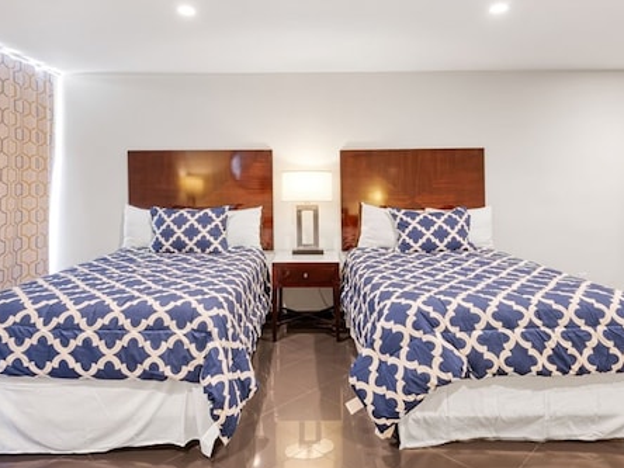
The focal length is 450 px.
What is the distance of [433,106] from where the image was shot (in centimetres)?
401

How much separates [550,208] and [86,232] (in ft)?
13.9

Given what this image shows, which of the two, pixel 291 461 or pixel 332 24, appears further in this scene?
pixel 332 24

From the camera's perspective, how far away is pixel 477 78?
3992 mm

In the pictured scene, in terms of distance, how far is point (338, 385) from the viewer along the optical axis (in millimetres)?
2718

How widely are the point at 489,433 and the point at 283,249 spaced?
95.2 inches

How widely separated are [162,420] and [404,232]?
7.35 ft

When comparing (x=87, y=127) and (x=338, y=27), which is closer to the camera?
(x=338, y=27)

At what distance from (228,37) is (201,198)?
147cm

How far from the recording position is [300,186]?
3696 mm

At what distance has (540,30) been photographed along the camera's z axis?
2991mm

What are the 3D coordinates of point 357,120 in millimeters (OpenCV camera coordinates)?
(410, -1029, 4004)

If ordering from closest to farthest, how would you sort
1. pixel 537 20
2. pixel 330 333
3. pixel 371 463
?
1. pixel 371 463
2. pixel 537 20
3. pixel 330 333

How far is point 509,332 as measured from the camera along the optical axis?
197 cm

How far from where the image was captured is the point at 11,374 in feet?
6.42

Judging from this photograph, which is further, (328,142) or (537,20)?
(328,142)

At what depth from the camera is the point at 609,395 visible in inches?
80.0

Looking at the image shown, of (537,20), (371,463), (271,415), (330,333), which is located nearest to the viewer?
(371,463)

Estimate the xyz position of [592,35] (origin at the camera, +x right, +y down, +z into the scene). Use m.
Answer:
(1.97, -1.39, 3.11)

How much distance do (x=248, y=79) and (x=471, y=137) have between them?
208cm

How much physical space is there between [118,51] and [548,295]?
3.31 metres

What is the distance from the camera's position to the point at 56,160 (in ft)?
13.1

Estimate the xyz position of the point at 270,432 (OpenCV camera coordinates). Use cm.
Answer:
(-20, 96, 220)
